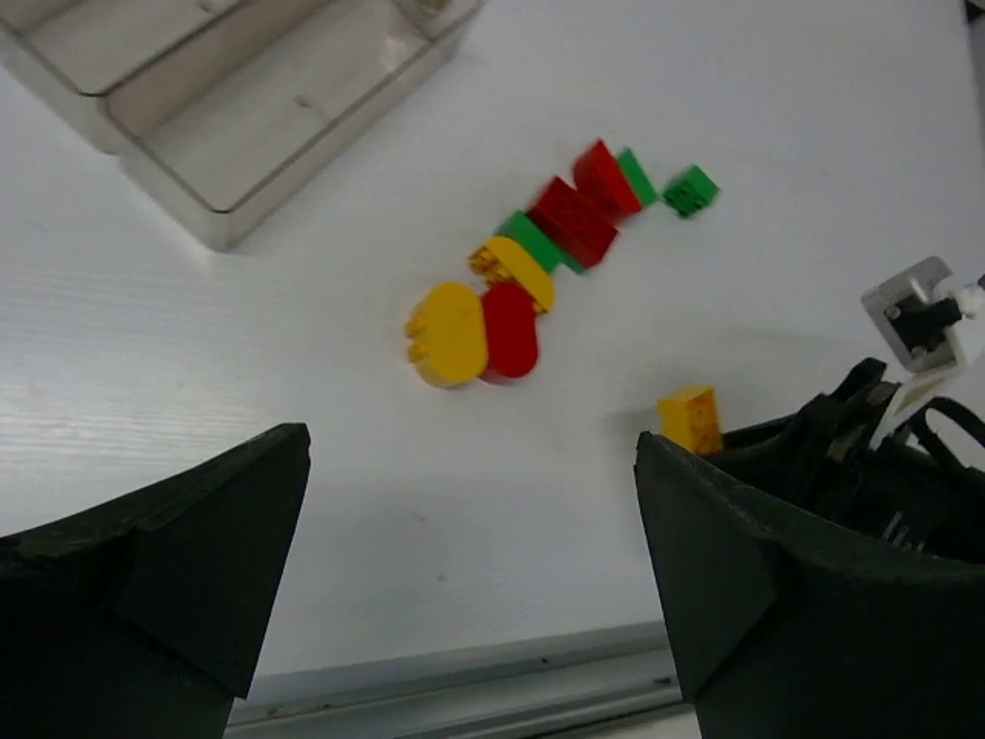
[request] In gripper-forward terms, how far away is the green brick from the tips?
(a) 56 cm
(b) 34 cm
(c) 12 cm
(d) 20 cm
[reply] b
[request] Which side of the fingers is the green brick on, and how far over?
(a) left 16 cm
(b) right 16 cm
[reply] b
